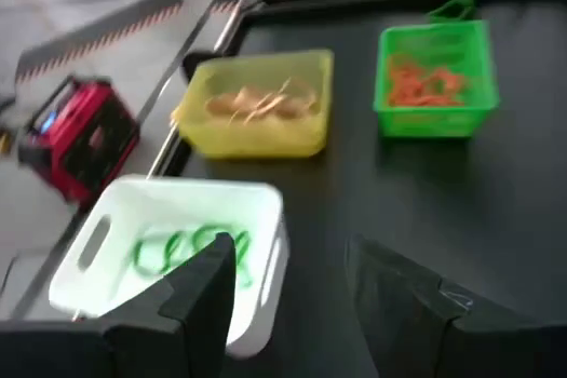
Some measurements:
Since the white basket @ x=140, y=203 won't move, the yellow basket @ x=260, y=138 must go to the left in the image to meet it.
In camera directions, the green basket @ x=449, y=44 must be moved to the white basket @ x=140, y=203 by 0.369 metres to the left, 0.197 metres down and 0.056 metres back.
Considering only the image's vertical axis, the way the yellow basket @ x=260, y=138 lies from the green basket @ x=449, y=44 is down.
